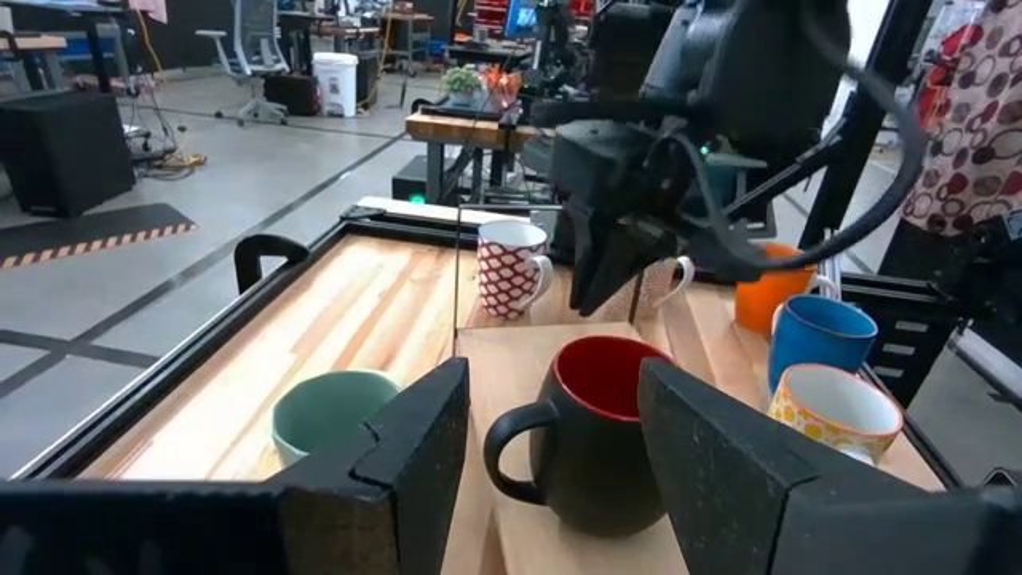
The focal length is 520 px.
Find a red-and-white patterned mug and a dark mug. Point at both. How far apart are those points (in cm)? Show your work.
Red-and-white patterned mug: at (516, 269), depth ~ 62.1 cm
Dark mug: at (594, 484), depth ~ 29.5 cm
Difference in the image plane ~ 14.4 cm
Depth difference = 62.1 - 29.5 = 32.6 cm
Straight-line distance = sqrt(difference in the image plane**2 + depth difference**2) = sqrt(14.4**2 + 32.6**2) = 35.6 cm
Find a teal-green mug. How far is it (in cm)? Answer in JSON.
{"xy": [321, 412], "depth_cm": 38.2}
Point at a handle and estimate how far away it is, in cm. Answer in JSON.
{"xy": [534, 416], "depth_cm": 29.9}
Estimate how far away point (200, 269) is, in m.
2.549
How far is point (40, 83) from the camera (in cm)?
328.9
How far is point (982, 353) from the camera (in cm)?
236.4
